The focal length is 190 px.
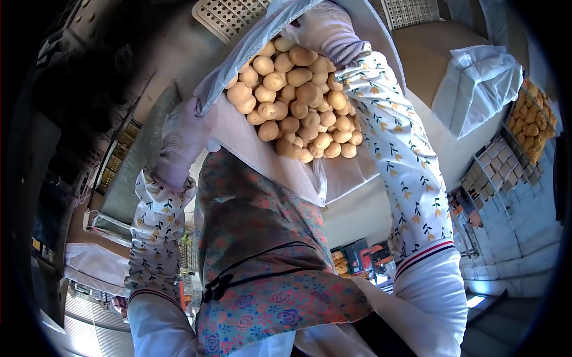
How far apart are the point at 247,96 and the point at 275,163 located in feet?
0.547

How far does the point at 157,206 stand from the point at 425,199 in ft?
1.054

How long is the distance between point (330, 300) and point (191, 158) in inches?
9.66

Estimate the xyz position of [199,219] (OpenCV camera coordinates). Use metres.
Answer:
(-0.221, 0.105, 0.425)

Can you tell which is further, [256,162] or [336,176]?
[336,176]

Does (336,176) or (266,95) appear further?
(336,176)

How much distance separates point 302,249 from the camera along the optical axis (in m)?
0.348

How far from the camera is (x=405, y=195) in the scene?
0.184 meters

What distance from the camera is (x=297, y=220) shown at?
49.7 cm

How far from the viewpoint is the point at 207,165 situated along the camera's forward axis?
1.635 ft

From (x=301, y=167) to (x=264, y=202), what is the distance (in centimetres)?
15.9

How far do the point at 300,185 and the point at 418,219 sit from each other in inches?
12.98

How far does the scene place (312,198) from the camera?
0.490 m

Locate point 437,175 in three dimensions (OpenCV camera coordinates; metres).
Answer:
(0.190, -0.003, 0.176)

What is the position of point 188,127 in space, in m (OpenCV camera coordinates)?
(-0.123, -0.064, 0.201)

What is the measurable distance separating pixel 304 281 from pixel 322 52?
1.012 feet

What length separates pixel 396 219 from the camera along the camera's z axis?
0.203 meters

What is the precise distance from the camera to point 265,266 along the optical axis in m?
0.264

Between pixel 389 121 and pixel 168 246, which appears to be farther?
pixel 168 246

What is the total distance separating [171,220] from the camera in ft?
0.691

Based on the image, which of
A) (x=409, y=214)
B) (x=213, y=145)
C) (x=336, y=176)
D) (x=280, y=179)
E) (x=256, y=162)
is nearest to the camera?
(x=409, y=214)

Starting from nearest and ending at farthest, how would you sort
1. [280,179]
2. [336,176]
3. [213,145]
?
1. [213,145]
2. [280,179]
3. [336,176]

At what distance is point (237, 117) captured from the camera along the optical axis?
1.185 ft
